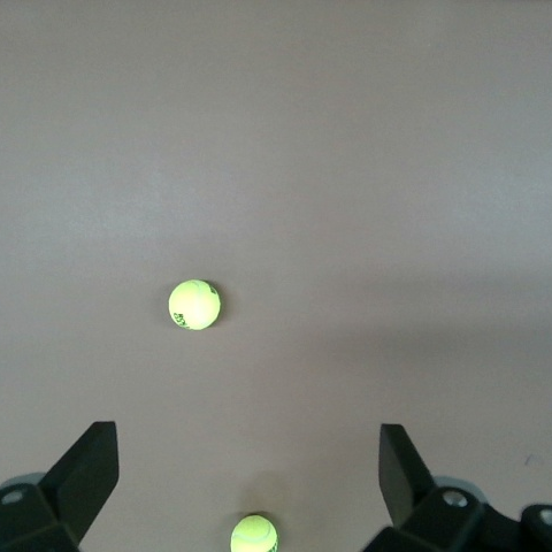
1. Where's the tennis ball at (194, 304) relative to the claw, left or right?
Left
2. How far does the TCP still need to travel forward to reach the level of the tennis ball at (194, 304) (cm)?
About 41.7 centimeters
